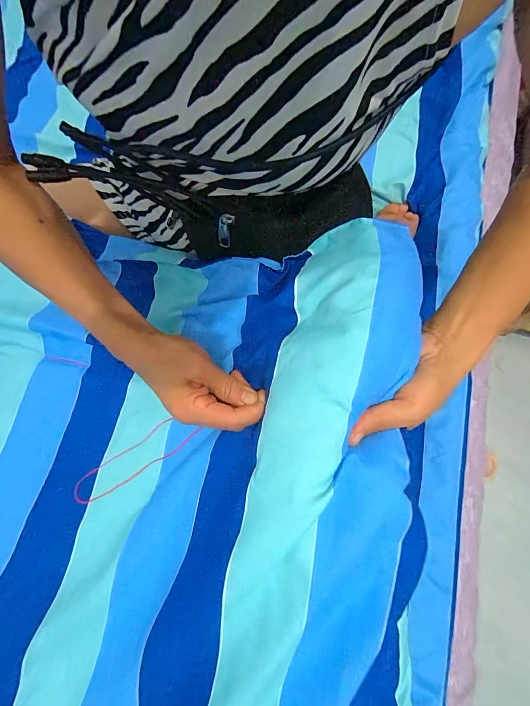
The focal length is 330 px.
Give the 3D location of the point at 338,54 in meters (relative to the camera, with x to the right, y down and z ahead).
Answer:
(0.039, -0.159, 0.176)

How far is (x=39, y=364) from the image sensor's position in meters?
0.41

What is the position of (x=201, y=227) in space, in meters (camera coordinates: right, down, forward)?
(-0.066, -0.131, 0.344)

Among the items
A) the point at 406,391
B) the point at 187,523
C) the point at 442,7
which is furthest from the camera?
the point at 187,523

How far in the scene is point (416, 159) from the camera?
575 mm

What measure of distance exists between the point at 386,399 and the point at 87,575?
1.082 feet

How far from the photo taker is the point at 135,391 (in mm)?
368

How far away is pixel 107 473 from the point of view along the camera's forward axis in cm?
35.0

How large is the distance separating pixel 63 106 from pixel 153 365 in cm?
61.4

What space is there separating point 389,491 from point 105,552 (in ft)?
0.92

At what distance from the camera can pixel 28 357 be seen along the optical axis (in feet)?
1.36

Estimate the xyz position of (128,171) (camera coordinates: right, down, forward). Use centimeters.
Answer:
(-12.7, -17.0, 30.9)

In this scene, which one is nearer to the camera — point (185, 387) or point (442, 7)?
point (442, 7)

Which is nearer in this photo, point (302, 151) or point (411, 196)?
point (302, 151)

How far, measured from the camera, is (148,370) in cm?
27.2

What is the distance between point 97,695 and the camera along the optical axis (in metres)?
0.31

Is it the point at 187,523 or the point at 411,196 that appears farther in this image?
the point at 411,196

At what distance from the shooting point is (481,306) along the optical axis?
271 mm

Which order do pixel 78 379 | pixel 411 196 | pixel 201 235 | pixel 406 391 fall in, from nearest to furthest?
pixel 406 391, pixel 201 235, pixel 78 379, pixel 411 196

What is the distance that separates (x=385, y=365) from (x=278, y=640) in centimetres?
22.2

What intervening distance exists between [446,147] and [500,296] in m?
0.46

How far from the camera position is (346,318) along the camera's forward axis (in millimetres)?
241

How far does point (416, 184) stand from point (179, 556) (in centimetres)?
64.6
